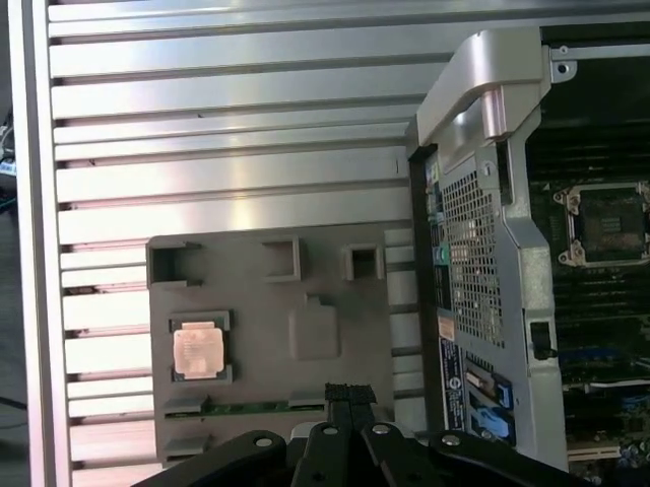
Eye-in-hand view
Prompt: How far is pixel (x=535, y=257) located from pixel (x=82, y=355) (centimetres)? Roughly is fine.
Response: approx. 38cm

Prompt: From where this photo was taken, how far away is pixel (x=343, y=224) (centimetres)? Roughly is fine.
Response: approx. 38cm

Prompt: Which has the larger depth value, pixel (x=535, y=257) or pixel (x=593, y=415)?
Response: pixel (x=593, y=415)

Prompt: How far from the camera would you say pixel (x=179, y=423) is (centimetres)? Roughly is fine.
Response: approx. 36cm

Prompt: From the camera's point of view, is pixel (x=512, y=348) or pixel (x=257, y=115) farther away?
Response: pixel (x=257, y=115)

